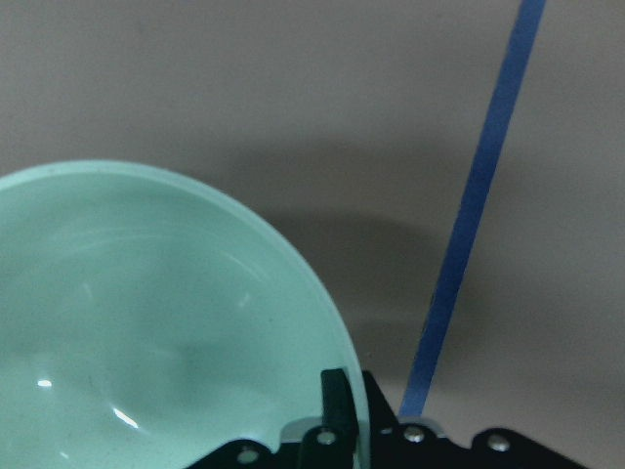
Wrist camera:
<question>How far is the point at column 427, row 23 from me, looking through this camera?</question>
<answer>17.5cm</answer>
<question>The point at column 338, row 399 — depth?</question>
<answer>13.6cm</answer>
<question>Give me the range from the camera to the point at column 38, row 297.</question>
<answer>16.5cm</answer>
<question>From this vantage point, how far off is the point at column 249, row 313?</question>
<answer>17.3cm</answer>
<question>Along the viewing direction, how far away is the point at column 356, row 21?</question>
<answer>17.5cm</answer>
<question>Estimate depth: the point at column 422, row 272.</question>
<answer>18.5cm</answer>
